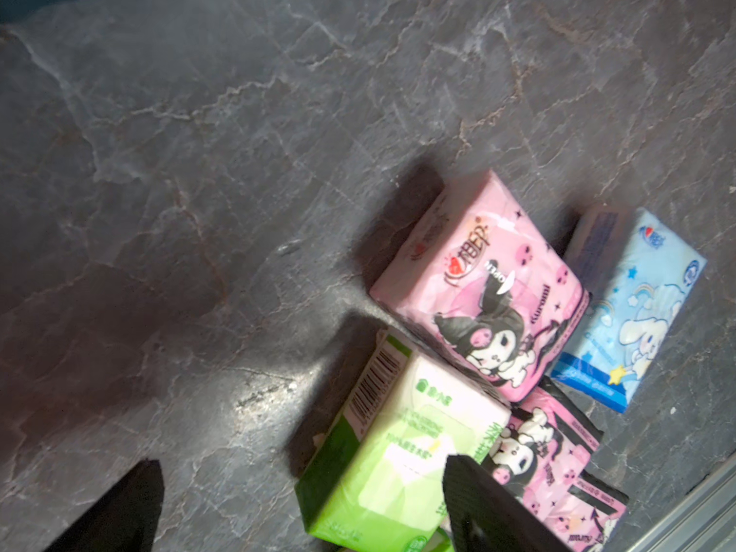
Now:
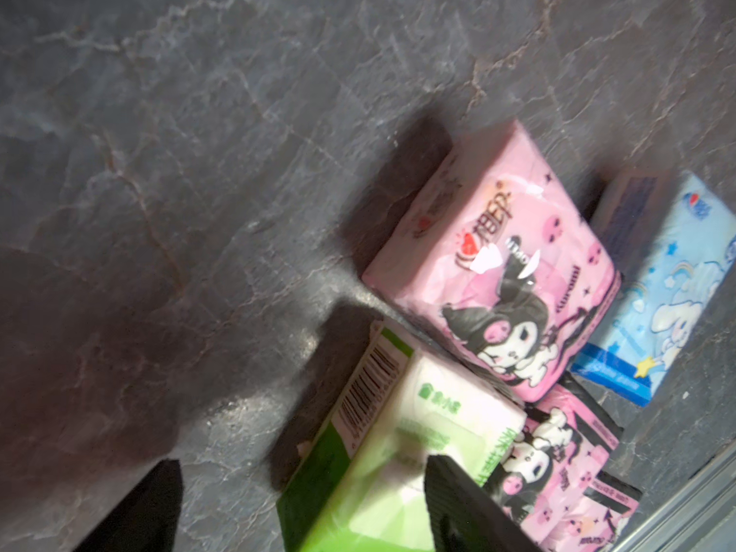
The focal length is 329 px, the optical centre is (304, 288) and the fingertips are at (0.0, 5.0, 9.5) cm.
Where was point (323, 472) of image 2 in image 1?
[336, 455]
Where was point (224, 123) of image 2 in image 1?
[263, 170]
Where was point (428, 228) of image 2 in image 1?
[423, 253]
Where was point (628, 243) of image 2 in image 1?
[597, 267]
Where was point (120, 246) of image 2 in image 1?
[180, 263]
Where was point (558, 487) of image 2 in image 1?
[544, 482]
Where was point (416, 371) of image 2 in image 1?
[413, 368]
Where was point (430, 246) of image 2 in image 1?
[424, 267]
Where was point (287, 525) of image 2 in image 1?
[304, 503]
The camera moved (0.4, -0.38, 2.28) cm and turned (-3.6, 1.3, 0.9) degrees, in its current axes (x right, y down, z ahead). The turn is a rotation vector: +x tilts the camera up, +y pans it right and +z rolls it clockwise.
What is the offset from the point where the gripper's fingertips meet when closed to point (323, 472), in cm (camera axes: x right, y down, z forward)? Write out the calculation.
Same point in image 1: (336, 455)
Lens distortion: small
Without the rotation = (336, 455) rotated by (3.6, -1.3, -0.9) degrees = (330, 429)
Parallax in y = 429 - 472 = -43 px
Pixels from centre = 429 - 288 = 141 px
Depth = (focal length * move down - pixels from centre * move ahead) / parallax = (329 * (-0.38) - 141 * 2.28) / (-43) = (-125.02 - 321.48) / (-43) = -446.5 / (-43) = 10.4 cm
Right of the camera ≈ 0.6 cm
Down from the camera ≈ 5.5 cm
Offset = (right, down, depth) - fingertips = (0.6, 5.5, 10.4) - (0.0, 5.0, 9.5) = (0.6, 0.5, 0.9) cm
Between the fingers? maybe
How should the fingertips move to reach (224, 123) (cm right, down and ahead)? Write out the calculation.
Same point in image 1: (263, 170)
Lens distortion: small
Without the rotation = (263, 170) rotated by (3.6, -1.3, -0.9) degrees = (252, 146)
Parallax in x = 252 - 224 = 28 px
Pixels from centre = 252 - 304 = -52 px
Depth = (focal length * move right - pixels from centre * move ahead) / parallax = (329 * 0.4 - (-52) * 2.28) / 28 = (131.6 - (-118.56)) / 28 = 250.16 / 28 = 8.9 cm
Right of the camera ≈ -2.2 cm
Down from the camera ≈ -4.2 cm
Offset = (right, down, depth) - fingertips = (-2.2, -4.2, 8.9) - (0.0, 5.0, 9.5) = (-2.2, -9.2, -0.6) cm
Between the fingers? no
